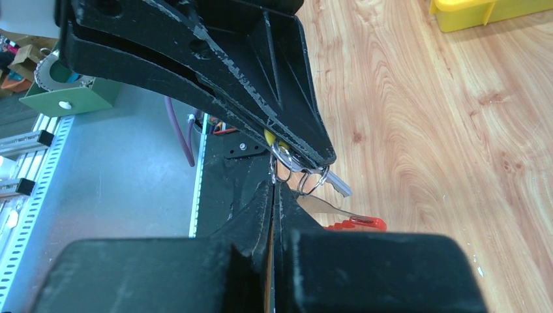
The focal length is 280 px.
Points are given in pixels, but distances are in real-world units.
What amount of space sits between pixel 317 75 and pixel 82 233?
469 millimetres

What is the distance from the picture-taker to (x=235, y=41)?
0.13 m

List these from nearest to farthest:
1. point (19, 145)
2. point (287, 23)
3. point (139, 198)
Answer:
1. point (287, 23)
2. point (139, 198)
3. point (19, 145)

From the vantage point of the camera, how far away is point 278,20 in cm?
14.1

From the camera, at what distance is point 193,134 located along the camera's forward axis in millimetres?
479

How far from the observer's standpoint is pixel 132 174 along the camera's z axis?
1.584 feet

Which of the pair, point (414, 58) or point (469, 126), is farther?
point (414, 58)

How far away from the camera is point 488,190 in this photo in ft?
1.00

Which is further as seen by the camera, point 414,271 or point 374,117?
point 374,117

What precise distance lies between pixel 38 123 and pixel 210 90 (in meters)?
0.73

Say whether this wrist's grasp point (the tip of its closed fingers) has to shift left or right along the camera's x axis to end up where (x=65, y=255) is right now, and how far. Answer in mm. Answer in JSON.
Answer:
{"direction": "left", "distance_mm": 19}

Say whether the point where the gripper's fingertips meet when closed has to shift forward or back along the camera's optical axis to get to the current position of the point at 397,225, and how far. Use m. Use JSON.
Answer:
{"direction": "forward", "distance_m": 0.171}

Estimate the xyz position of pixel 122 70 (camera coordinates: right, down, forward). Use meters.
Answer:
(-0.065, -0.036, 0.118)

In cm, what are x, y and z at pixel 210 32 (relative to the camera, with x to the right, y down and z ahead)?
(-2.8, -5.5, 12.5)

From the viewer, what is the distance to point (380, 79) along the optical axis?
0.41 m

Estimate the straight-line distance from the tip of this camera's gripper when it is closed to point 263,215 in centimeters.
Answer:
5.3

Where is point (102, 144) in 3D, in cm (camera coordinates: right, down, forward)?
(-33.5, -2.1, 54.4)

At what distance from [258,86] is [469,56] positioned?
1.280 ft

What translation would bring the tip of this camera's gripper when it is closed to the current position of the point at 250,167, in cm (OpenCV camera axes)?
(-2.8, 0.1, 26.3)

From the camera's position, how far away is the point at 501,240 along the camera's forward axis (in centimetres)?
28.3

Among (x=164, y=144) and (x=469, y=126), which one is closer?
(x=469, y=126)

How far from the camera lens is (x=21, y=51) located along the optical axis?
247.3cm

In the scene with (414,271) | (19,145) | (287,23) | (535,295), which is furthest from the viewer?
(19,145)

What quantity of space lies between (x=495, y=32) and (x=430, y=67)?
98 mm

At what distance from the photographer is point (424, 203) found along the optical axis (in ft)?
1.05

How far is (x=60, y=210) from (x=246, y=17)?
0.56 m

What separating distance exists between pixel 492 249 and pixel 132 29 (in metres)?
0.36
